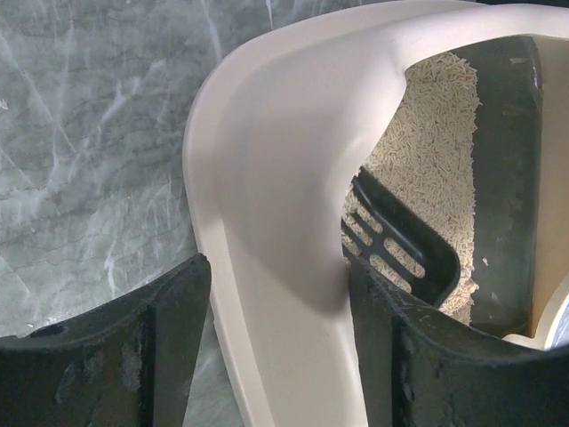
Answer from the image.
depth reading for point (254, 295) (cm): 15.8
point (357, 286) distance from viewpoint (cm): 12.6
farther from viewpoint point (391, 407) vs point (146, 164): point (146, 164)
point (250, 142) depth estimate (cm): 13.6
distance from point (391, 407) to point (254, 295) (cm): 8.4
